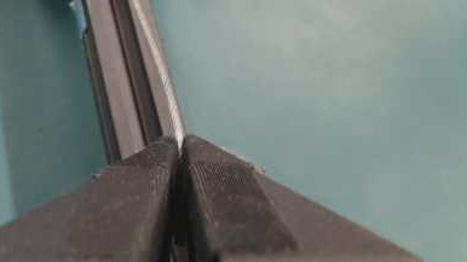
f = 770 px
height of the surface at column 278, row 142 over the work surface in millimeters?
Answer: 0 mm
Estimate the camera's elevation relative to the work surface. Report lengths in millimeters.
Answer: 206 mm
